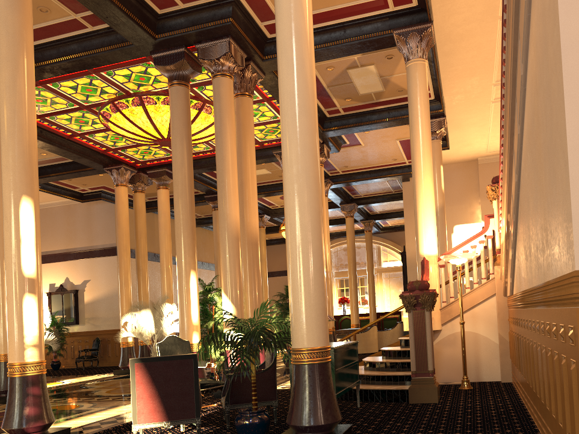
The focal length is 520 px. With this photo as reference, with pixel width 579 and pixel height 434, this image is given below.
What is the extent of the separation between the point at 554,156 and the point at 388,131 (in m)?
11.6

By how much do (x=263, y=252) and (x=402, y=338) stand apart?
15.0 m

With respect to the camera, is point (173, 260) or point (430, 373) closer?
point (430, 373)

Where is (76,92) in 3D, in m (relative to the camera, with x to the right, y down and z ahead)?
(-4.38, -2.48, 11.75)

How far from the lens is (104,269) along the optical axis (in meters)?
19.7

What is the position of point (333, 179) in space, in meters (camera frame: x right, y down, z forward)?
(1.53, -1.28, 18.75)

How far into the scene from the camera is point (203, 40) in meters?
9.36

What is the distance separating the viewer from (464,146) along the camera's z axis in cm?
1661

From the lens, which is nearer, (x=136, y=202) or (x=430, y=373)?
(x=430, y=373)

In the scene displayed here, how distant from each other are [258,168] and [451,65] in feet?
25.1

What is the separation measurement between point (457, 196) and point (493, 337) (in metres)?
10.8

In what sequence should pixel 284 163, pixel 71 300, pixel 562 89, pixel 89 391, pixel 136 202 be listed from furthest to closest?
pixel 71 300
pixel 136 202
pixel 89 391
pixel 284 163
pixel 562 89

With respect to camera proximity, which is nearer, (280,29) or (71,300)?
(280,29)

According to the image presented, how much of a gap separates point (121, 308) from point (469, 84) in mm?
10687

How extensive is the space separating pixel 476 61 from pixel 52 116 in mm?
9417

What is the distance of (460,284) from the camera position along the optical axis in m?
7.60

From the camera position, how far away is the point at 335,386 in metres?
5.41

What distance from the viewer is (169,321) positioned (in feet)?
49.1

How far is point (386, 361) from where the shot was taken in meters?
7.49

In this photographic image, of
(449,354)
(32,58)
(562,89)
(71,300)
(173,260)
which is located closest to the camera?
(562,89)

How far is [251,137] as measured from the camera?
10.0 m

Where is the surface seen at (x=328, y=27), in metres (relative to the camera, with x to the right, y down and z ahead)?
(0.65, -3.19, 9.61)

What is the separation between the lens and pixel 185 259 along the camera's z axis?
901 cm
